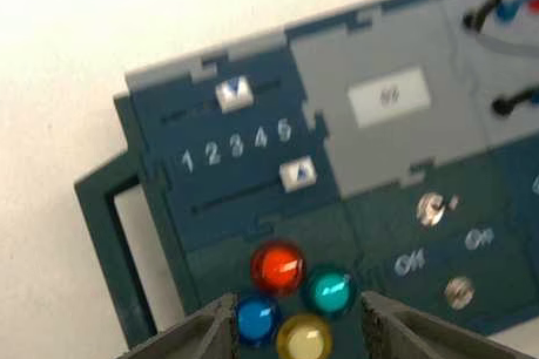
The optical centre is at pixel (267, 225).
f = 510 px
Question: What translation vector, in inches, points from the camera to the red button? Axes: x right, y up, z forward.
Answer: (0.2, -0.8, 11.5)

